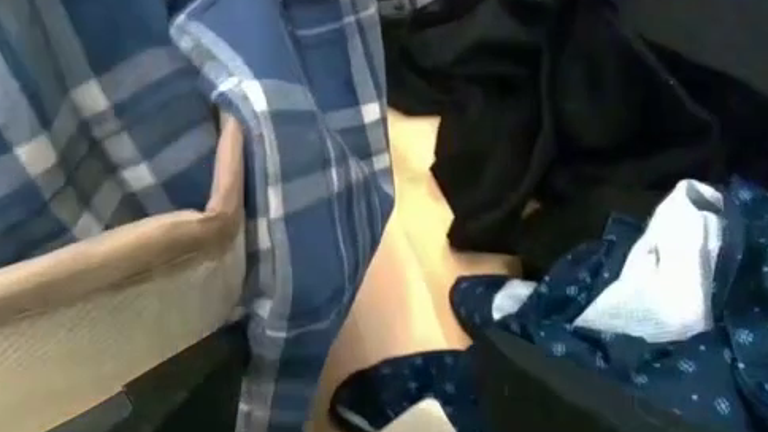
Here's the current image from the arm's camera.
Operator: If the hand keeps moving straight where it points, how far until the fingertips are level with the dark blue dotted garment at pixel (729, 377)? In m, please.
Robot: About 0.040 metres
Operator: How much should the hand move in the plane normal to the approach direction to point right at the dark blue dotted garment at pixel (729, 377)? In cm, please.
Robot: 12.1 centimetres to the right; 3.5 centimetres down
